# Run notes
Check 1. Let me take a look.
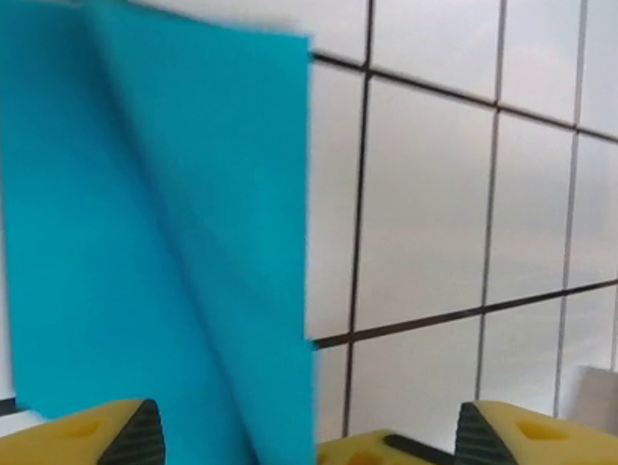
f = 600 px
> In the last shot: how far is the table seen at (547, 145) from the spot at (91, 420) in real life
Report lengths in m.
roughly 0.311 meters
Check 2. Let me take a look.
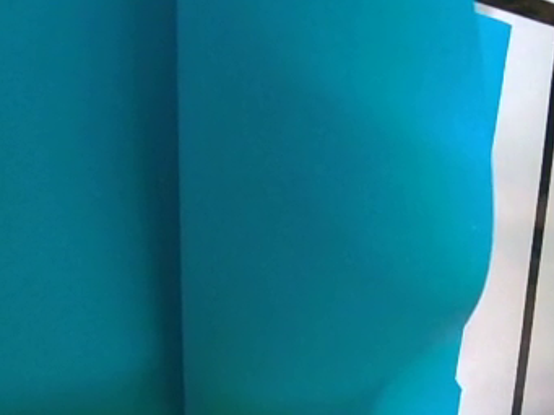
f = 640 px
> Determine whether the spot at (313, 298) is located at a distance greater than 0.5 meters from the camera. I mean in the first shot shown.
no
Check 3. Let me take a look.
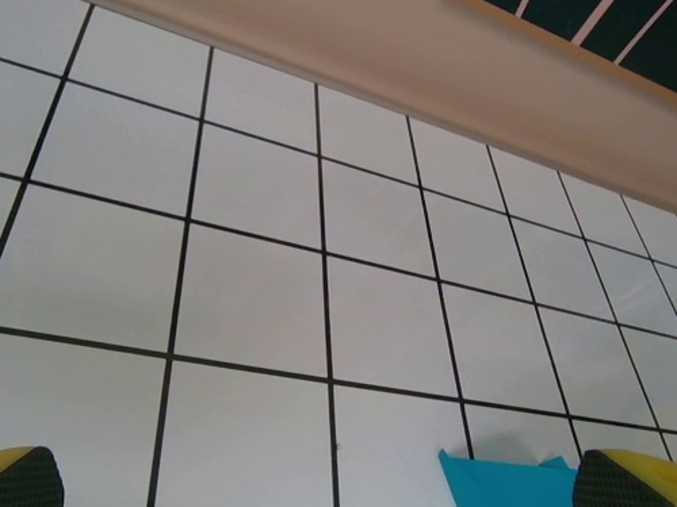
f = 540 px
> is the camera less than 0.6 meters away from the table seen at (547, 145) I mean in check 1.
yes
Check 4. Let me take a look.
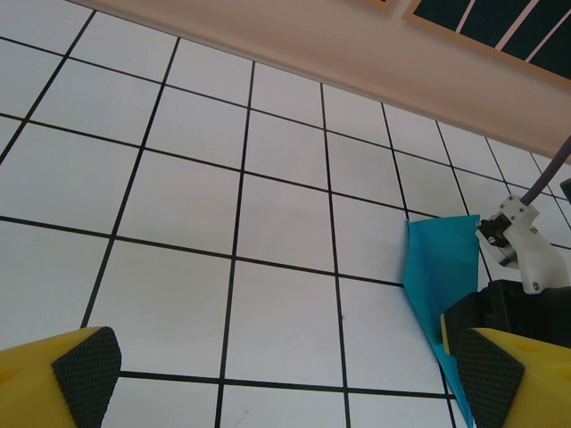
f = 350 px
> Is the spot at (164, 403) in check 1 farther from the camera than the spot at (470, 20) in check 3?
no
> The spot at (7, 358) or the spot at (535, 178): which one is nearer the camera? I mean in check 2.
the spot at (7, 358)
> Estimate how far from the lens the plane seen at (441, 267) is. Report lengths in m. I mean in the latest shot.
roughly 0.368 meters
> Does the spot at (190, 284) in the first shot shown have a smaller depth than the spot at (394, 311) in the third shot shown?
yes
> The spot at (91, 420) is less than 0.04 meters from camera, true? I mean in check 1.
no
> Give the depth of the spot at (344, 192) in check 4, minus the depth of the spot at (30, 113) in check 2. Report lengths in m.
0.336 meters
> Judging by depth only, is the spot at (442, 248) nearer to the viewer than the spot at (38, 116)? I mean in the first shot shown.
no
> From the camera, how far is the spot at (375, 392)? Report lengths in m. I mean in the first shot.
roughly 0.243 meters
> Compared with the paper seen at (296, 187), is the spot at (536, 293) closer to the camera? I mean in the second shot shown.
no
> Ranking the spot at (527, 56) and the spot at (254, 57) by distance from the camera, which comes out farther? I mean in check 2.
the spot at (527, 56)
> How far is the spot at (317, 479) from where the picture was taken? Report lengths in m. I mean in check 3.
roughly 0.291 meters
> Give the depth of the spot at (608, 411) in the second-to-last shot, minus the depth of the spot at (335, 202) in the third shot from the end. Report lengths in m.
0.345 meters
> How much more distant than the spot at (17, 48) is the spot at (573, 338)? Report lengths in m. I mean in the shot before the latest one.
roughly 0.092 meters
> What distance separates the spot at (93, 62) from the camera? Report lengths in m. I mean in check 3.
roughly 0.397 meters
